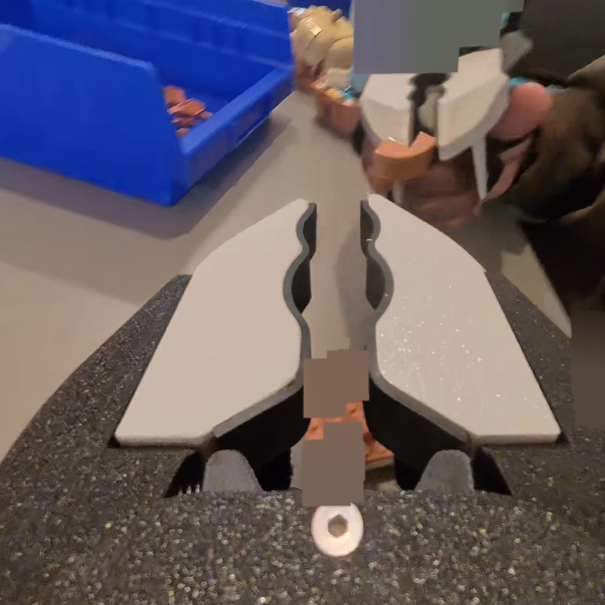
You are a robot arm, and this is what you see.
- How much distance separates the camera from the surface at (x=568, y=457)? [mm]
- 62 mm.
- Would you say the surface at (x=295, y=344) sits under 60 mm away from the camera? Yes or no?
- No.
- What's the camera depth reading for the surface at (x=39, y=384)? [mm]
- 214 mm.
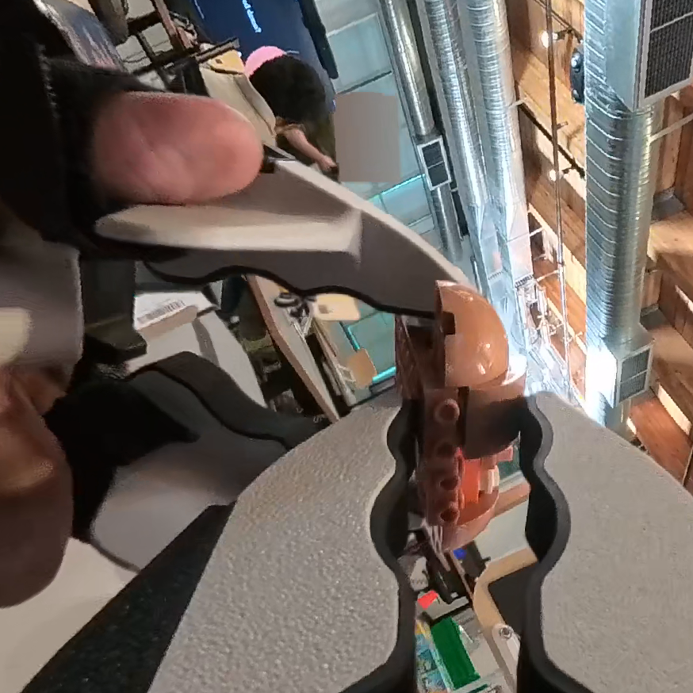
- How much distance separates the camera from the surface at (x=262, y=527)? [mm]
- 91 mm.
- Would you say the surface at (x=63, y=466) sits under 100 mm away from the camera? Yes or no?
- No.
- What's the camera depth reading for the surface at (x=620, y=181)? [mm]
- 3441 mm.
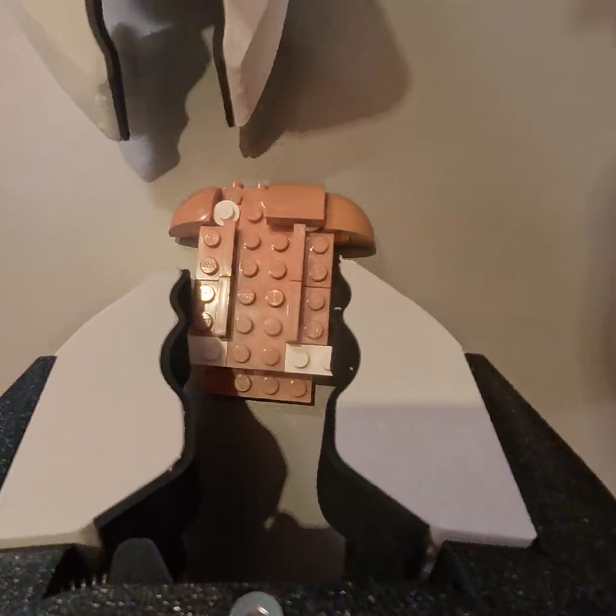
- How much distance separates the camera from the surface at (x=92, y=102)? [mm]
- 123 mm.
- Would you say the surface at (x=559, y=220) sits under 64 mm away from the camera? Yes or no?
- No.
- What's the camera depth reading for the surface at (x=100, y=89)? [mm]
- 119 mm.
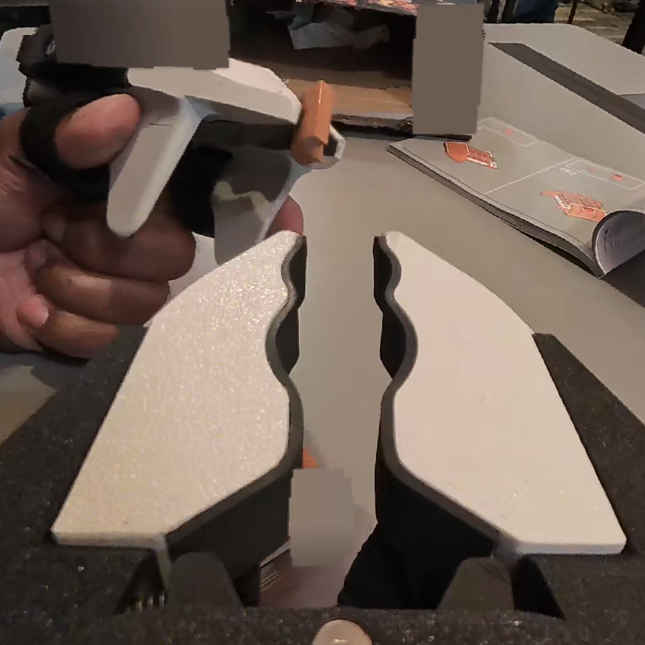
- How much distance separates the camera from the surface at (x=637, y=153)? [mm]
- 457 mm.
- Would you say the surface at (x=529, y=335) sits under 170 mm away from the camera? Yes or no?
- Yes.
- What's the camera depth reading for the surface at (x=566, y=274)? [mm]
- 328 mm.
